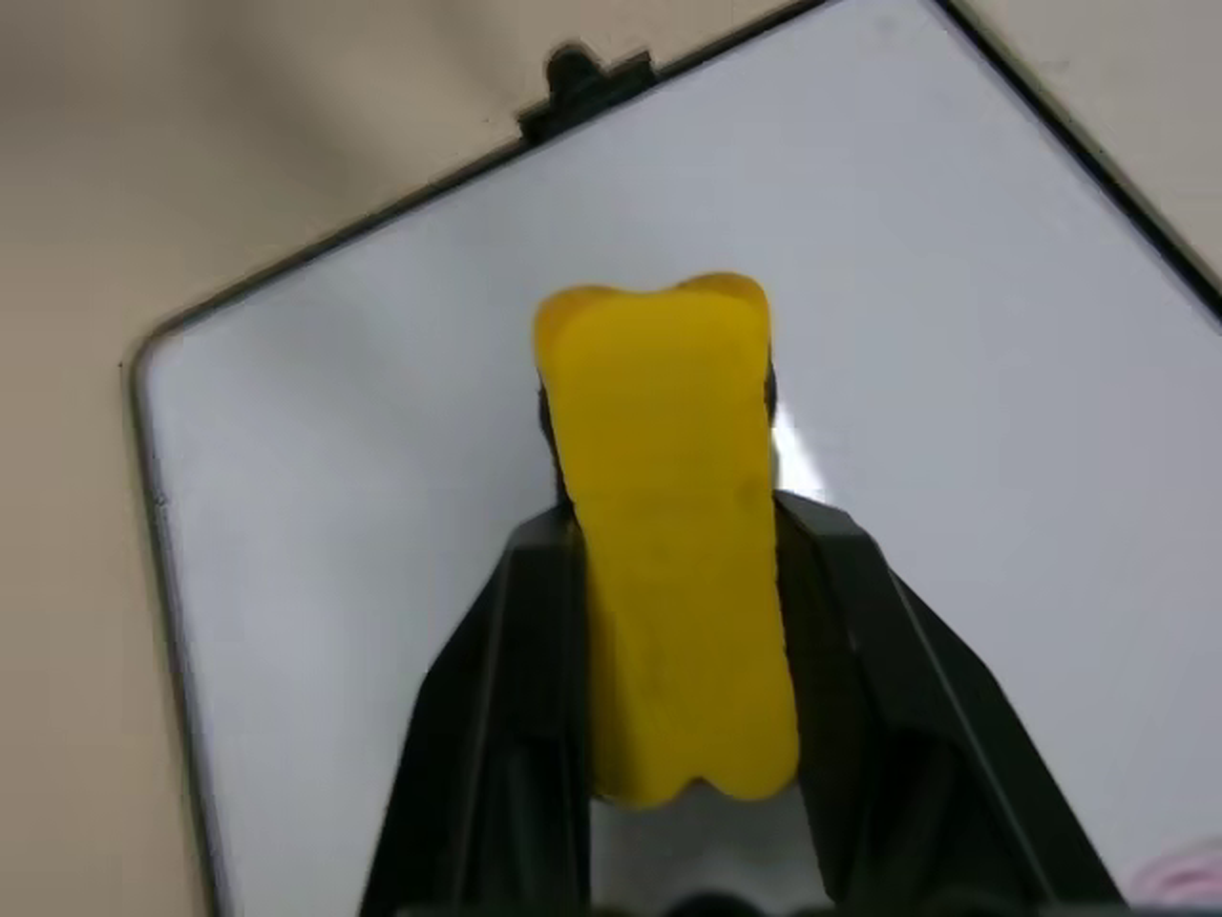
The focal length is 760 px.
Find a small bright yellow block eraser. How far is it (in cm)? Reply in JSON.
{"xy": [655, 377], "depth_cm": 9.3}
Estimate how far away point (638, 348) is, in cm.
9.4
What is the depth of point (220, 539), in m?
0.15
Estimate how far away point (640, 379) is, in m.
0.09
